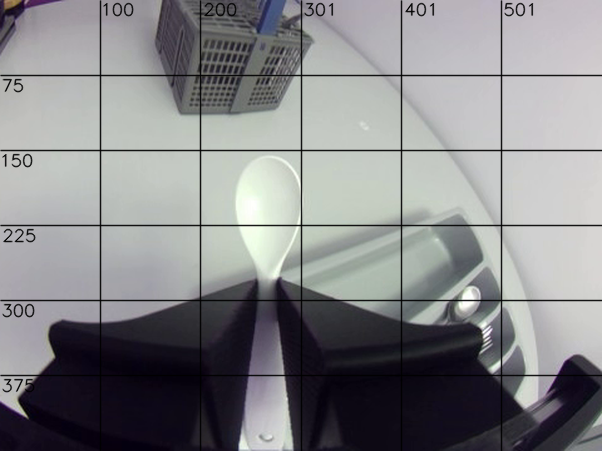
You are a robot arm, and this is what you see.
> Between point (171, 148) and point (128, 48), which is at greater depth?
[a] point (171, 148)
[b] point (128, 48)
[b] point (128, 48)
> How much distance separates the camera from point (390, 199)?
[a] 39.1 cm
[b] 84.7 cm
[a] 39.1 cm
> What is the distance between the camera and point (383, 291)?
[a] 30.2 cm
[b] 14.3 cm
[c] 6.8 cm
[a] 30.2 cm
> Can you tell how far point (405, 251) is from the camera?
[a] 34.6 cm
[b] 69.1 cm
[a] 34.6 cm
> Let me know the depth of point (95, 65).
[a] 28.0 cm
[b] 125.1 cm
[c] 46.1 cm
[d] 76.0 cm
[a] 28.0 cm
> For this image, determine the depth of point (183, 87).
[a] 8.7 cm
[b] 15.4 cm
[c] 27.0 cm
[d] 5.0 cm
[c] 27.0 cm
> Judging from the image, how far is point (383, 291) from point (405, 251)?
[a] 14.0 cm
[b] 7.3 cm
[b] 7.3 cm
